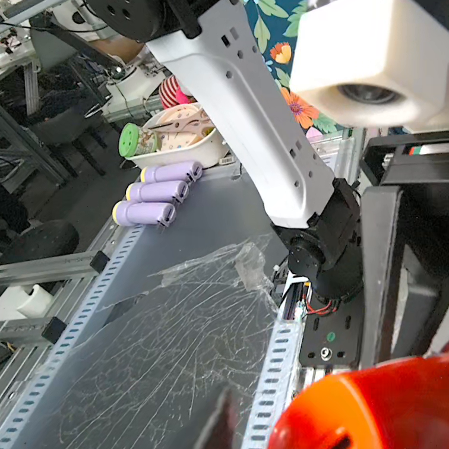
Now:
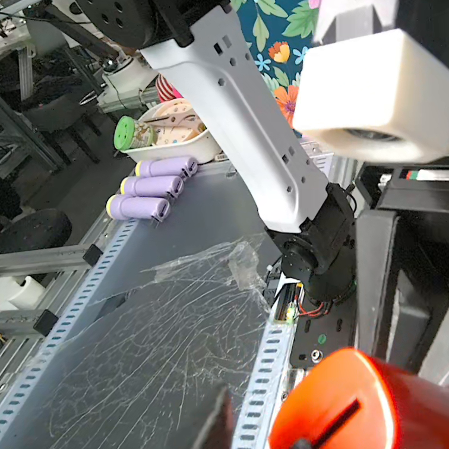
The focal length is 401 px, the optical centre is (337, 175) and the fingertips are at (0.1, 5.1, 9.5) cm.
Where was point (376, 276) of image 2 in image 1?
[381, 250]
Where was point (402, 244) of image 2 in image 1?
[407, 219]
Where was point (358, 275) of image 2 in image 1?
[368, 250]
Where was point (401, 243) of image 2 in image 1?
[406, 217]
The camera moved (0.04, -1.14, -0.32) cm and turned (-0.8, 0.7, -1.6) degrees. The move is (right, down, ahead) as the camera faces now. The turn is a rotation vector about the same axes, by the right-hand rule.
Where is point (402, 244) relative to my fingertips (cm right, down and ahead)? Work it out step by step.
In image 1: (407, 219)
Lens distortion: small
Corrected for the turn = (407, 219) rotated by (0.8, -0.7, 1.6) degrees = (401, 215)
Shift in y = 215 - 244 = -29 px
Pixels from centre = 215 - 175 = 40 px
Depth = (focal length · move down - pixels from centre · move ahead) / shift = (401 · (-1.14) - 40 · (-0.32)) / (-29) = (-457.14 - (-12.8)) / (-29) = -444.34 / (-29) = 15.3 cm
Right of the camera = (x - centre x) · depth / focal length = (402 - 337) · 15.3 / 401 = 2.5 cm
Down from the camera = (y - centre y) · depth / focal length = (244 - 175) · 15.3 / 401 = 2.6 cm
From the fingertips = (right, down, depth) - fingertips = (2.5, 2.6, 15.3) - (0.1, 5.1, 9.5) = (2.4, -2.5, 5.8) cm
Would closing now pinch that exact spot? no
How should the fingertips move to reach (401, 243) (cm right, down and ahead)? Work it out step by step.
In image 1: (406, 217)
Lens distortion: small
Corrected for the turn = (406, 217) rotated by (0.8, -0.7, 1.6) degrees = (400, 213)
Shift in y = 213 - 243 = -30 px
Pixels from centre = 213 - 175 = 38 px
Depth = (focal length · move down - pixels from centre · move ahead) / shift = (401 · (-1.14) - 38 · (-0.32)) / (-30) = (-457.14 - (-12.16)) / (-30) = -444.98 / (-30) = 14.8 cm
Right of the camera ≈ 2.4 cm
Down from the camera ≈ 2.3 cm
From the fingertips = (right, down, depth) - fingertips = (2.4, 2.3, 14.8) - (0.1, 5.1, 9.5) = (2.3, -2.8, 5.3) cm
Would closing now pinch that exact spot? no
